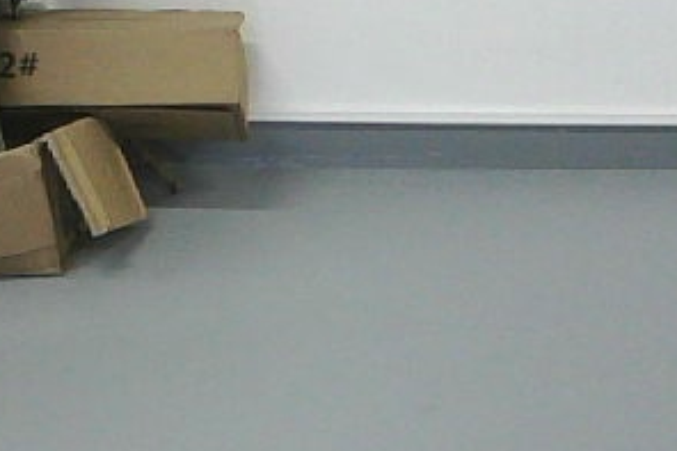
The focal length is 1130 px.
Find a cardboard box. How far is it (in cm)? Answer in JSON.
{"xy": [158, 74], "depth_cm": 219.1}
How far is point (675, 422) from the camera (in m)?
1.71
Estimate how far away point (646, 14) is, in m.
2.34
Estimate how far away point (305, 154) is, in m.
2.56
